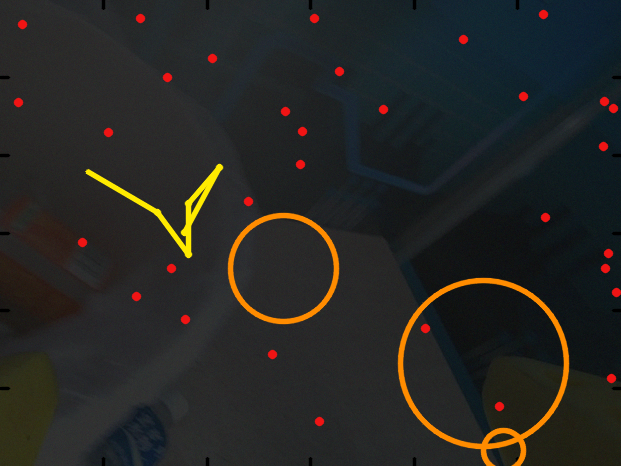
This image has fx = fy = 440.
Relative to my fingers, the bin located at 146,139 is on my left.
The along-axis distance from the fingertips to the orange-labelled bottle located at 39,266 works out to 15.1 cm.
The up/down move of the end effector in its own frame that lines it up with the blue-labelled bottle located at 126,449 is 25.7 cm down.
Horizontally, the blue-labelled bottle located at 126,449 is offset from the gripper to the left.
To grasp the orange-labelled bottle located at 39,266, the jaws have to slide left.
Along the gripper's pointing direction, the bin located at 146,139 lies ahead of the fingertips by 22.1 cm.
